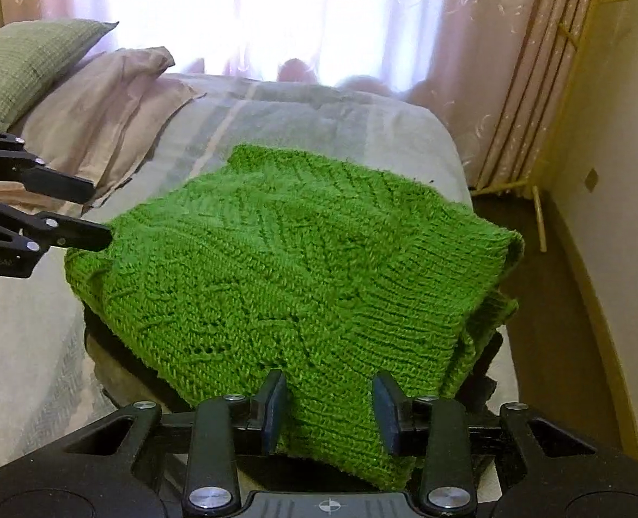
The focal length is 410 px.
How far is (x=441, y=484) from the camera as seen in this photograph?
0.190 ft

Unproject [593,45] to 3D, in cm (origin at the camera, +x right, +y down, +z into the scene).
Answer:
(115.5, -94.3, 126.5)

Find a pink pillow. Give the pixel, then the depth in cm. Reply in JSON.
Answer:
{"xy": [113, 113], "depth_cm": 68.2}

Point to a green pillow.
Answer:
(14, 65)

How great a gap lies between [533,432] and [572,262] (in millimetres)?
1729

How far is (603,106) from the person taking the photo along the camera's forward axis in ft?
4.128

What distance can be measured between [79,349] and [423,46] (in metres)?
1.488

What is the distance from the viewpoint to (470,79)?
1.426m

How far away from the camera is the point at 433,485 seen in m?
0.058

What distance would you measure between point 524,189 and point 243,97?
135.5 cm

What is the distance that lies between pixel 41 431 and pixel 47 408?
0.032 metres

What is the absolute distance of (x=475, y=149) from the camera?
1603mm

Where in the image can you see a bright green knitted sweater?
(298, 277)

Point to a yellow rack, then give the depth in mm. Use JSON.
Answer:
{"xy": [540, 215], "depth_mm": 1597}

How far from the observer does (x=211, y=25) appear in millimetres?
1368

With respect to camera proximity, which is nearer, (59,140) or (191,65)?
(59,140)

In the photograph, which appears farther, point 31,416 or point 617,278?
point 617,278

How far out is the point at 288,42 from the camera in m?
1.407

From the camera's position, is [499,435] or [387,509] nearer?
[387,509]

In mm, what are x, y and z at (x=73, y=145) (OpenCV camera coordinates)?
(-430, -206, 599)

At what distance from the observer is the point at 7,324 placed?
1.514 feet
